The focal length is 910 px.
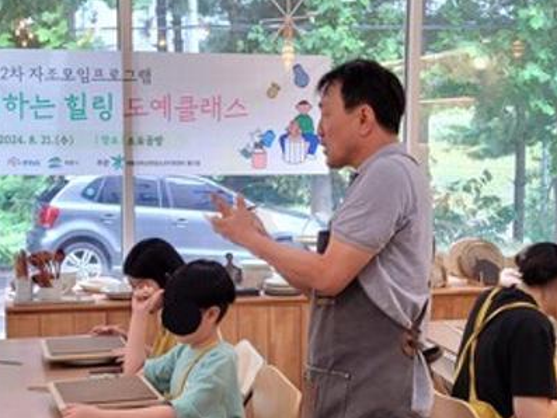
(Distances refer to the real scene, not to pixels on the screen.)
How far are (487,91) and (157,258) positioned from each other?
8.25ft

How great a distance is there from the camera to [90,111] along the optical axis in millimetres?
4043

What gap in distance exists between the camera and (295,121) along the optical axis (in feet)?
14.1

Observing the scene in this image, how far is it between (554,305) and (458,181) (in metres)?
2.36

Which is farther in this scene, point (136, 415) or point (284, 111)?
point (284, 111)

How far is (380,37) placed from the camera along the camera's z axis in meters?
4.43

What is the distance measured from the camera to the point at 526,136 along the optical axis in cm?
462

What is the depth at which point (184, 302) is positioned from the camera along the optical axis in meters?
2.11

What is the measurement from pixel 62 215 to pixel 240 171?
0.85 metres

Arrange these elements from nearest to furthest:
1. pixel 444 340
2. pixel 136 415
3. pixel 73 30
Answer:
1. pixel 136 415
2. pixel 444 340
3. pixel 73 30

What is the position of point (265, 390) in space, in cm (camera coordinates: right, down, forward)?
(-4, 50, 247)

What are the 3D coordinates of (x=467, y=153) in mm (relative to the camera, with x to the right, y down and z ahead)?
(921, -267, 4559)

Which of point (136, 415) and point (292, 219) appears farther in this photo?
point (292, 219)

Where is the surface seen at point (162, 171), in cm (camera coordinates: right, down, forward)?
(-54, -17, 419)

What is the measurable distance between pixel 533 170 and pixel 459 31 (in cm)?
79

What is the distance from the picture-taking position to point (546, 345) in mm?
2156

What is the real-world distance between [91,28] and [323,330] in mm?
2380

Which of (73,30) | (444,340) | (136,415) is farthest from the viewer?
(73,30)

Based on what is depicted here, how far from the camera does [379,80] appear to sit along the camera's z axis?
2126 mm

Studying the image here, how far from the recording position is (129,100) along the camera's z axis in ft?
13.5

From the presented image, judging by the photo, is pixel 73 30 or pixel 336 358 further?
pixel 73 30

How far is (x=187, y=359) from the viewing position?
226cm

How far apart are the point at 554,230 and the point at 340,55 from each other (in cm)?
144
